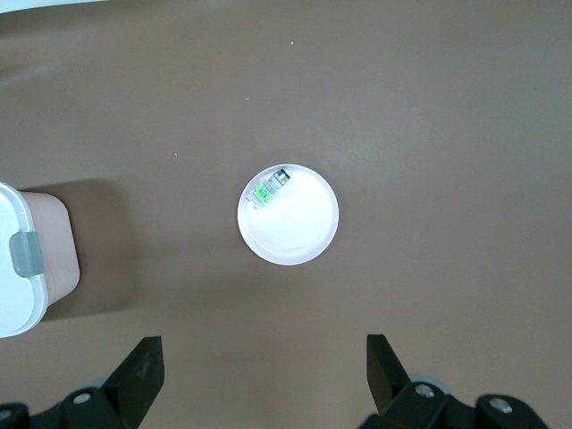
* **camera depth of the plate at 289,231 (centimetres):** 64.6
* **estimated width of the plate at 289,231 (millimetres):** 184
